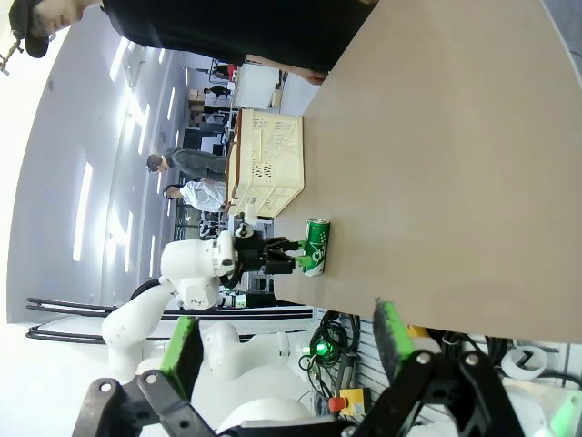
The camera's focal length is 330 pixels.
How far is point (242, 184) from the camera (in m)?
0.906
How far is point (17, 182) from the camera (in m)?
2.049
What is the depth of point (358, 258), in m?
0.622
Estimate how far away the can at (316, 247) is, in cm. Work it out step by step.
Actual size ≈ 5.2 cm
Edges: (305, 246), (326, 249)
Size in the image = √((326 − 305)² + (249 − 246)²) = 21 px
Distance = focal length × actual size / size in the image = 330 × 5.2 / 21 = 81.7 cm
